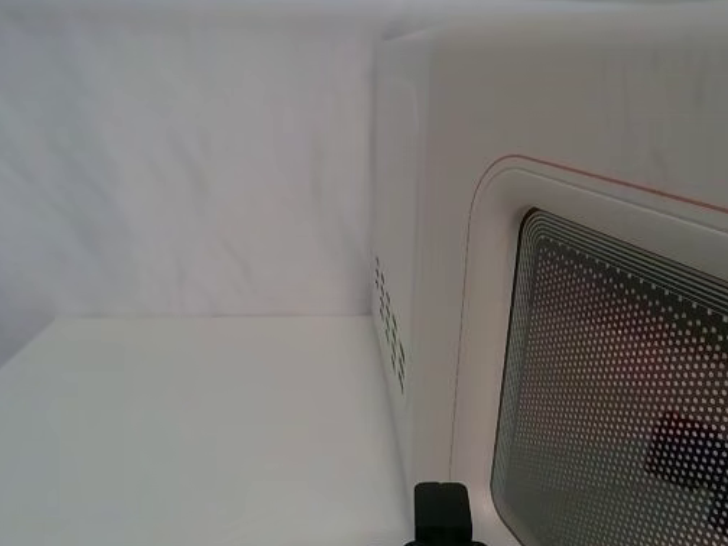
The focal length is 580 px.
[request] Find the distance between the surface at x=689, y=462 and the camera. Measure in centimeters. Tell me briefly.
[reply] Relative to the camera, the surface at x=689, y=462 sits at a depth of 13.5cm.
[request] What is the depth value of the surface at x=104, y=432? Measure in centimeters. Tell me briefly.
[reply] The surface at x=104, y=432 sits 40.4cm from the camera.
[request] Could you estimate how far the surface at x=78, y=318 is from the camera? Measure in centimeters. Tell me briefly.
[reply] The estimated depth of the surface at x=78, y=318 from the camera is 57.1cm.
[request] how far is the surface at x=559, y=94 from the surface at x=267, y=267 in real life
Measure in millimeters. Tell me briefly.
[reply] Going straight from the surface at x=267, y=267 to the surface at x=559, y=94 covers 434mm.
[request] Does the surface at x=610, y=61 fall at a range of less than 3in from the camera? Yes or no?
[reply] No.
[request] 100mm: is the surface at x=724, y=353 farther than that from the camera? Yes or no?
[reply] Yes.
